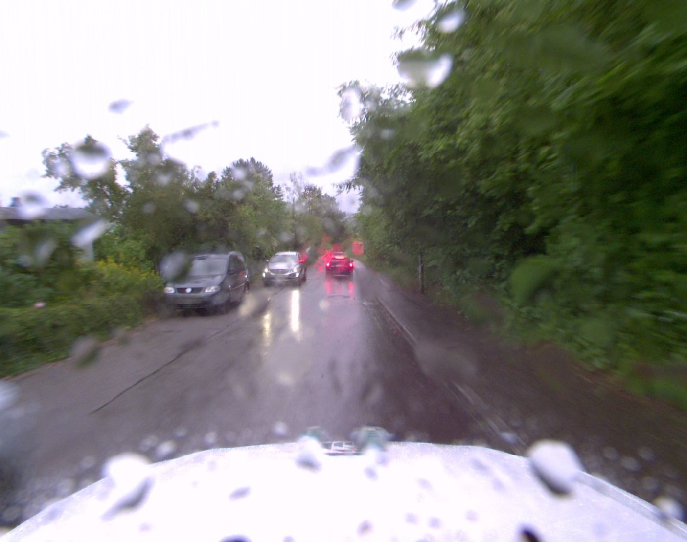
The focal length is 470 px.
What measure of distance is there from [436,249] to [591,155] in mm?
8043

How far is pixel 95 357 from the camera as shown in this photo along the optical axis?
7262 mm

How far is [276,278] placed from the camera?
23.1 m

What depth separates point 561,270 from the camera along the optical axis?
19.4 ft

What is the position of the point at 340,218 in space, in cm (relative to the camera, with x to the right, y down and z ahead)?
(-55, -874, 7984)

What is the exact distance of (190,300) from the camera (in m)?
13.1

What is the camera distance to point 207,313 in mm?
13179

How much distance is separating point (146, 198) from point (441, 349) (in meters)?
14.9

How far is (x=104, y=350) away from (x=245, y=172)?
68089mm

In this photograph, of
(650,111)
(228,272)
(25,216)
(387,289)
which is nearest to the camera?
(650,111)

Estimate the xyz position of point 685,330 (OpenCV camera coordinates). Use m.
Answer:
(3.36, 0.57, 4.73)

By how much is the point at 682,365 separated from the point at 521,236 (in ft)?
16.5

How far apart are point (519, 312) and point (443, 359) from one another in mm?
2335

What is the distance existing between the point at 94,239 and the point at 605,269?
13300 millimetres

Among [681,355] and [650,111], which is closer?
[681,355]

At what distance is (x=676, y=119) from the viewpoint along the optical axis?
15.4 ft

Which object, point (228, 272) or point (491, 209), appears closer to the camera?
point (491, 209)

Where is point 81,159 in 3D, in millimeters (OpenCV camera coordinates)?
(-9300, -3935, 16640)

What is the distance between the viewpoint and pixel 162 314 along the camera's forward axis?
13161mm

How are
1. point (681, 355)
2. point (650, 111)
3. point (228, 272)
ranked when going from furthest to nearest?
1. point (228, 272)
2. point (650, 111)
3. point (681, 355)

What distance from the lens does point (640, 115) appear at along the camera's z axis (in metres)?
4.67

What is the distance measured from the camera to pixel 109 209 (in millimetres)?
17951

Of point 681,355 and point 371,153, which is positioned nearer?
point 681,355
